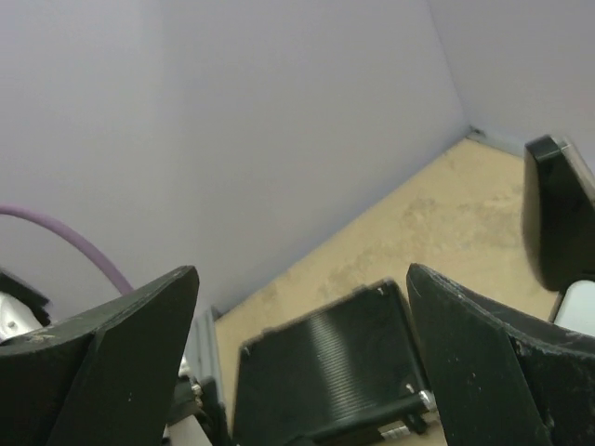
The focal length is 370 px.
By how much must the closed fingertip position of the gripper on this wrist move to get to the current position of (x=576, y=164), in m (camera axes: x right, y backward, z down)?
(0.283, -0.225, -0.084)

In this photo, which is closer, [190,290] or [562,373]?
[562,373]

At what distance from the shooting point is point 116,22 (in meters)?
0.561

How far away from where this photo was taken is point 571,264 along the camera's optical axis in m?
0.439

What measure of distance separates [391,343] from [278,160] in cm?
42.5

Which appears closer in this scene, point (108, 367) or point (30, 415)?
point (30, 415)

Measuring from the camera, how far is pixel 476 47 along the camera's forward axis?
65.2 centimetres

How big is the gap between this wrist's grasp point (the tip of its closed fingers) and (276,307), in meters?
0.621

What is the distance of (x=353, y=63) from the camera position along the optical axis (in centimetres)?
69.9

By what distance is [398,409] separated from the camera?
0.418 m

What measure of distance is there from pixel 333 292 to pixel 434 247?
202 mm

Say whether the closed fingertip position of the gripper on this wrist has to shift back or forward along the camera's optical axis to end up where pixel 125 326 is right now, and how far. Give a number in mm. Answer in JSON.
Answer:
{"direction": "back", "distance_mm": 60}

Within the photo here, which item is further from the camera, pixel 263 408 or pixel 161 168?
pixel 161 168

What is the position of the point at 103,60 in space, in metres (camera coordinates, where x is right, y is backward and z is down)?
(-0.321, -0.578, -0.268)

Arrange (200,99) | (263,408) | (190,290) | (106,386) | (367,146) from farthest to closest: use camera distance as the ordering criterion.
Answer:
1. (367,146)
2. (200,99)
3. (263,408)
4. (190,290)
5. (106,386)

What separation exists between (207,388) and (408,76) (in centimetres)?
72.6

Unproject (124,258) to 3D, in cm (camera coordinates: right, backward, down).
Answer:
(-36.7, -73.8, 6.1)

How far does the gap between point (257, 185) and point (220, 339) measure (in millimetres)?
337

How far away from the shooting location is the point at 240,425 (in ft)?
1.708

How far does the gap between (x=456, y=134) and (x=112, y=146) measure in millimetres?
721

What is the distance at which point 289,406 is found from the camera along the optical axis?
497 millimetres

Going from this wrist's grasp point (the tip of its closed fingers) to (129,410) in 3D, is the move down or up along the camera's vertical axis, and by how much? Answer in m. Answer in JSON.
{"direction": "down", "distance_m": 0.029}

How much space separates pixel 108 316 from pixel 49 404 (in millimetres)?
27

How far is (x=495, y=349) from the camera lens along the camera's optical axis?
80 millimetres

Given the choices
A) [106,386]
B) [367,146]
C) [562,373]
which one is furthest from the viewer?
[367,146]

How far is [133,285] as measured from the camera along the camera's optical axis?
0.772 m

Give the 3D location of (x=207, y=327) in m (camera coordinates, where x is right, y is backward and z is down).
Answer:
(-0.220, -0.826, 0.224)
